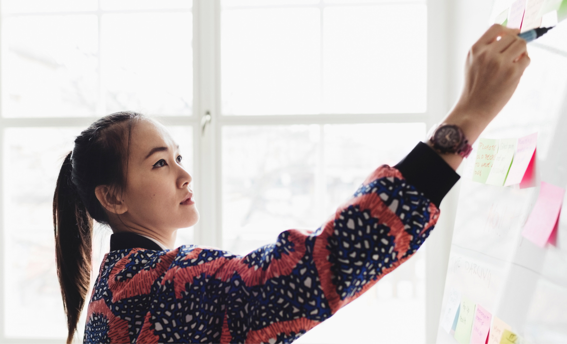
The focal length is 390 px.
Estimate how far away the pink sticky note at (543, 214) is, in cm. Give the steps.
Endpoints: (557, 186), (537, 245)
Real size: about 10.4 cm
Size in pixels = sqrt((557 - 537)^2 + (245 - 186)^2) = 62 px
Depth = focal length * real size / size in pixels = 390 * 10.4 / 62 = 65.4 cm
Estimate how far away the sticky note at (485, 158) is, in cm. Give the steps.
Endpoints: (490, 138), (481, 183)
Real size: about 10.2 cm
Size in pixels = sqrt((490 - 481)^2 + (183 - 138)^2) = 46 px
Depth = focal length * real size / size in pixels = 390 * 10.2 / 46 = 86.5 cm
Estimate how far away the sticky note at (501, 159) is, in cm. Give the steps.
Endpoints: (510, 138), (494, 184)
Real size: about 10.1 cm
Size in pixels = sqrt((510 - 494)^2 + (184 - 138)^2) = 49 px
Depth = focal length * real size / size in pixels = 390 * 10.1 / 49 = 80.4 cm
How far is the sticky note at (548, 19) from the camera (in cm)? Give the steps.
Endpoints: (541, 21), (558, 21)
Real size: about 2.9 cm
Size in pixels = 558 - 541 = 17 px
Depth = focal length * real size / size in pixels = 390 * 2.9 / 17 = 66.5 cm
